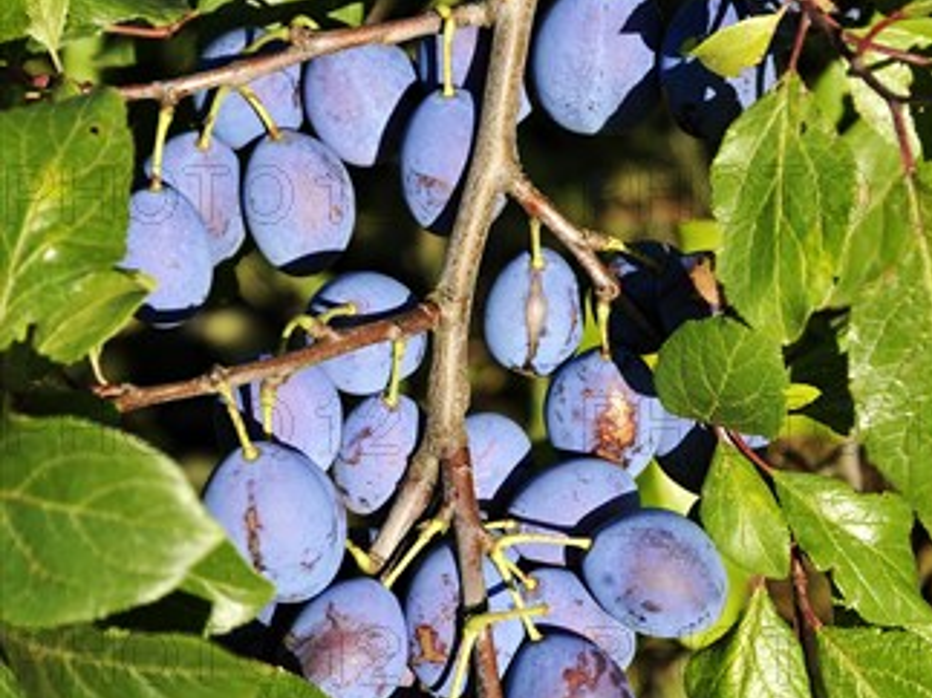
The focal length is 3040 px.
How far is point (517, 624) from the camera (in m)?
0.59
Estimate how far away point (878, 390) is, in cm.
54.9
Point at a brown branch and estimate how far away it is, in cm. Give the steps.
Pixel: (304, 53)
Edges: (122, 96), (491, 7)
Size in pixels = sqrt((491 - 122)^2 + (96 - 7)^2) = 380 px
Physical size: about 7.3 cm
Distance from the camera = focal length * physical size / size in pixels = 3040 * 7.3 / 380 = 58.4 cm
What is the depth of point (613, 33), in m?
0.61
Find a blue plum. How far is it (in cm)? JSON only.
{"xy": [598, 56], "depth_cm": 61.5}
